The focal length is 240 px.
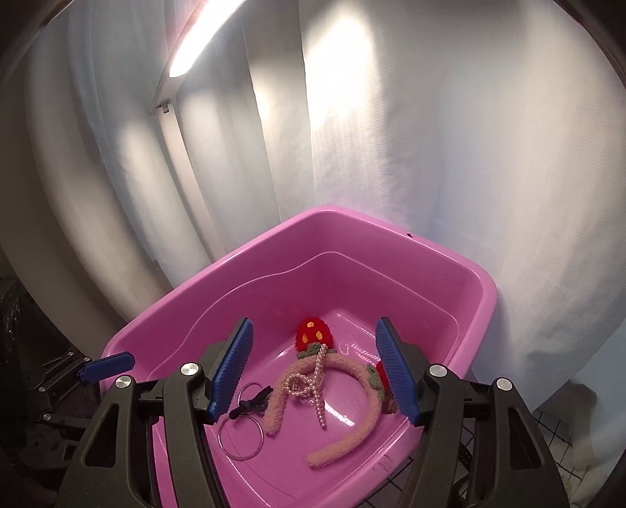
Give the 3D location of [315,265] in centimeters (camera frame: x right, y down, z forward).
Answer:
(0.3, -0.2, 34.7)

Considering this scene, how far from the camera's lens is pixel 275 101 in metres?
0.274

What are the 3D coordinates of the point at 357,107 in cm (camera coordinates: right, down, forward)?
(4.1, -15.2, 18.9)

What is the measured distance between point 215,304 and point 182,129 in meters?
0.287

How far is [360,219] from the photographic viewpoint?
28.0 cm

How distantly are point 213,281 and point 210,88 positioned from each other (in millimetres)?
310

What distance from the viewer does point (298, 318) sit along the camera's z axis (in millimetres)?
368

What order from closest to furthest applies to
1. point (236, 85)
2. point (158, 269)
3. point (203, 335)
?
point (203, 335) < point (236, 85) < point (158, 269)

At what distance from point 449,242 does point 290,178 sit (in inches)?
9.91

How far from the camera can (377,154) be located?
208 mm

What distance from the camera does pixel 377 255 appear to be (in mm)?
283

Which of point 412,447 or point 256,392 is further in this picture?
point 256,392

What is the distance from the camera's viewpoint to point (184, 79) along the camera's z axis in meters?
0.239

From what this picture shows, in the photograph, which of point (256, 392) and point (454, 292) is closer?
point (454, 292)

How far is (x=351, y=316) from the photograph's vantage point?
1.270 ft

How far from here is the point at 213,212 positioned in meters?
0.410

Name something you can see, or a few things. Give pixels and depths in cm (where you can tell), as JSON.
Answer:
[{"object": "pearl necklace", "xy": [317, 375]}, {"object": "black bow hair tie", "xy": [250, 403]}, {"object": "pink plastic tub", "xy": [450, 274], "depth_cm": 21.2}]

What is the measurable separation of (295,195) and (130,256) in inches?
13.90
